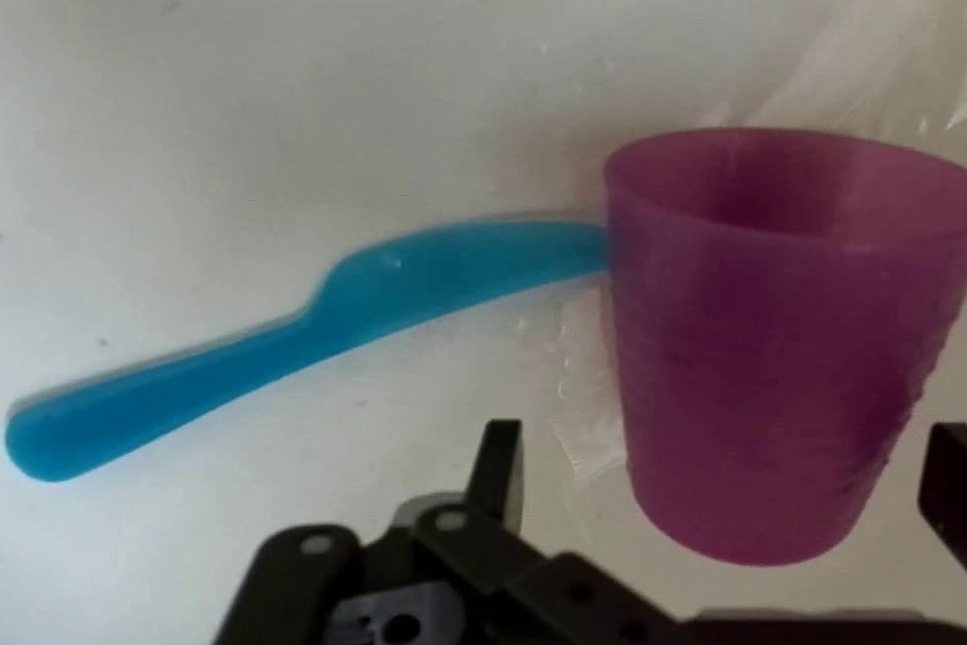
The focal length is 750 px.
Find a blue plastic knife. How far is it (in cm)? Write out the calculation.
Position in the image: (309, 335)
Edges: (6, 446), (587, 218)
Size in pixels = √((587 − 6)² + (446 − 218)²) = 624 px
Actual size ≈ 17.0 cm
Depth = focal length × actual size / size in pixels = 750 × 17.0 / 624 = 20.4 cm
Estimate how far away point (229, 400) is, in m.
0.204
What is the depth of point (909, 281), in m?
0.127
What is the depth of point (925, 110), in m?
0.183
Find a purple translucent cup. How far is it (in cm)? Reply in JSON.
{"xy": [766, 367], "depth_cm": 13.7}
